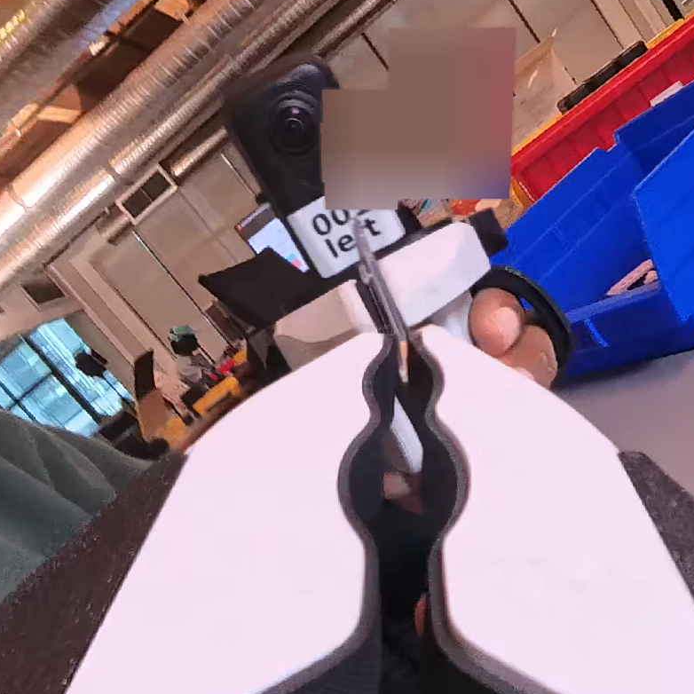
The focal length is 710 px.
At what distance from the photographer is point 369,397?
108mm

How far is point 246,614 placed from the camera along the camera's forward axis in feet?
0.240

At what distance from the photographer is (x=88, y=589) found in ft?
0.255

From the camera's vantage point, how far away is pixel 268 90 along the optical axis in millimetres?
267

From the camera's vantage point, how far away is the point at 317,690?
0.067 meters
